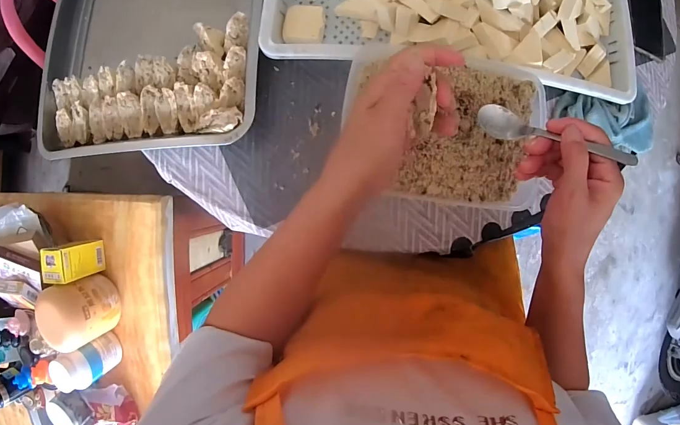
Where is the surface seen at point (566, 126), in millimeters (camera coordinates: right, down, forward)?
(175, -70, 255)

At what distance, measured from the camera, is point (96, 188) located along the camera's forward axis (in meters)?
1.193

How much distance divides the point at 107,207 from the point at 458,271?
0.594 meters

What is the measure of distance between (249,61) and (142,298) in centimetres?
45.4

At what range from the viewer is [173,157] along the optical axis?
0.440 meters

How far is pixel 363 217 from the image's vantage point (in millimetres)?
440

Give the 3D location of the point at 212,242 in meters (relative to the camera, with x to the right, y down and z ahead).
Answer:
(-0.319, 0.073, 0.912)

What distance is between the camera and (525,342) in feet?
0.869

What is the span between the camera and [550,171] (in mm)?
301

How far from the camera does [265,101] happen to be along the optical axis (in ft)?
1.419

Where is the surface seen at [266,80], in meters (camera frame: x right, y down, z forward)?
(-0.089, -0.157, 0.432)

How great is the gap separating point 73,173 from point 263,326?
4.321ft

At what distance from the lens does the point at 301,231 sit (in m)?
0.292

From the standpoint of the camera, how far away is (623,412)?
109.9 cm

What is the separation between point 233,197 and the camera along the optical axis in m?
0.443
